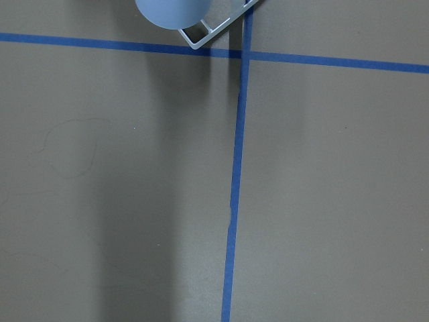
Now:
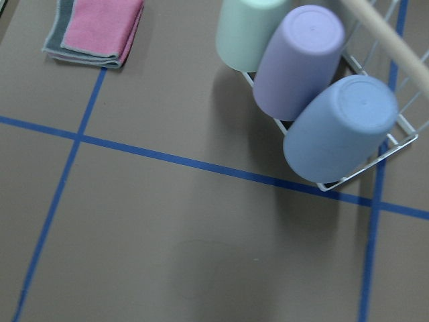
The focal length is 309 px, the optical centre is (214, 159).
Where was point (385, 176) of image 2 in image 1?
[252, 24]
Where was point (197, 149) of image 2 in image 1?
[57, 24]
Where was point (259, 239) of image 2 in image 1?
[136, 107]
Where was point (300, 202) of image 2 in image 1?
[172, 64]
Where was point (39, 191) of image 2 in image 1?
out of view
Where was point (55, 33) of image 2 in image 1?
out of view
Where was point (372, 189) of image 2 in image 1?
[241, 40]
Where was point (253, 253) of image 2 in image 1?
[132, 122]
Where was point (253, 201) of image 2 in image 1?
[125, 71]
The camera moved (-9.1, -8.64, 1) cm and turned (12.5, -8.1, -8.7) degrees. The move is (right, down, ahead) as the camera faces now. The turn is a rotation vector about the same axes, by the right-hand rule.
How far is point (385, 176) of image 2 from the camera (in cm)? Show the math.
In image 1: (252, 24)
Lens distortion: small
Corrected for the turn = (252, 24) rotated by (-12.5, 8.1, 8.7) degrees = (308, 105)
Shift in x = 308 - 385 = -77 px
Pixels from centre = 308 - 214 = 94 px
Depth = (focal length × move right - pixels from centre × move ahead) / shift = (309 × (-9.1) - 94 × 1) / (-77) = (-2811.9 - 94) / (-77) = -2905.9 / (-77) = 37.7 cm
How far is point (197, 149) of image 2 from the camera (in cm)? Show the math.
In image 1: (57, 24)
Lens distortion: small
Corrected for the turn = (57, 24) rotated by (-12.5, 8.1, 8.7) degrees = (132, 87)
Shift in x = 132 - 197 = -65 px
Pixels from centre = 132 - 214 = -82 px
Depth = (focal length × move right - pixels from centre × move ahead) / shift = (309 × (-9.1) - (-82) × 1) / (-65) = (-2811.9 - (-82)) / (-65) = -2729.9 / (-65) = 42.0 cm
